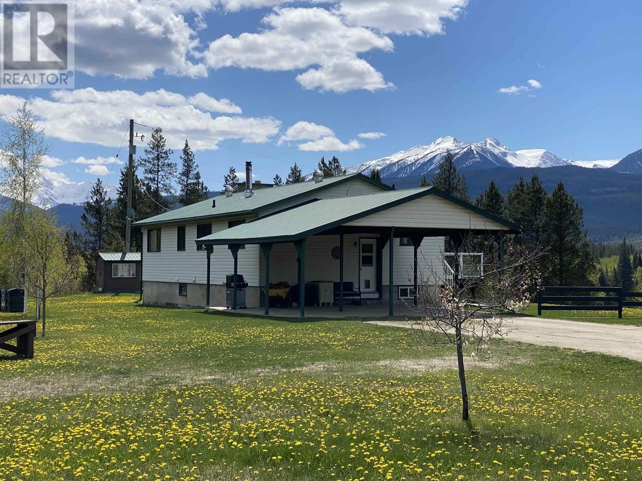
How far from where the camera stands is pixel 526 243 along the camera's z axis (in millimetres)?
36438

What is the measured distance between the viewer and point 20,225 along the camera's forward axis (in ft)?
91.3

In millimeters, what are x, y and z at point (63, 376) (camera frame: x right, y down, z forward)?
(-4477, 2367, 11188)

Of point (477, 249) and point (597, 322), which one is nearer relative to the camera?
point (597, 322)

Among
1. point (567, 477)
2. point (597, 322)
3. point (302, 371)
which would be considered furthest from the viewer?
point (597, 322)

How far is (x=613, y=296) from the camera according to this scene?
2647 centimetres

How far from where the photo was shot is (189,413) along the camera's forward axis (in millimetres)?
8273

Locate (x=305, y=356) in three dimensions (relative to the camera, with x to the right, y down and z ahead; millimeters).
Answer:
(-308, 2372, 13109)

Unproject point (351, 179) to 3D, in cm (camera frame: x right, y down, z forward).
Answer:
(139, -281, 2959)

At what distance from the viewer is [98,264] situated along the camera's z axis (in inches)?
2085

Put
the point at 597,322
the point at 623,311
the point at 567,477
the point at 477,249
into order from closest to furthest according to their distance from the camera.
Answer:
the point at 567,477, the point at 597,322, the point at 623,311, the point at 477,249

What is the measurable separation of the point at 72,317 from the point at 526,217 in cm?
3260

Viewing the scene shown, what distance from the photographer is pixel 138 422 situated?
7863mm

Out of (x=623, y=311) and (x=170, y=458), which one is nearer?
(x=170, y=458)

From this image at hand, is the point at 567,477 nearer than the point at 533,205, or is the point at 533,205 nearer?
the point at 567,477

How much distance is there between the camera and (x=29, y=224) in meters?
27.8

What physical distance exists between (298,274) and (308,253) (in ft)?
3.46

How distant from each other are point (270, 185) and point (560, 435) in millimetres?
32377

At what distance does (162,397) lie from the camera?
9.25 metres

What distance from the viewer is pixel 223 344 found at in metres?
15.2

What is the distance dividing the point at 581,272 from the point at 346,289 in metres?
22.7

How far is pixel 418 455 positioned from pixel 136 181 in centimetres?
6251

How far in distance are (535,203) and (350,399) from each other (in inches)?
1589
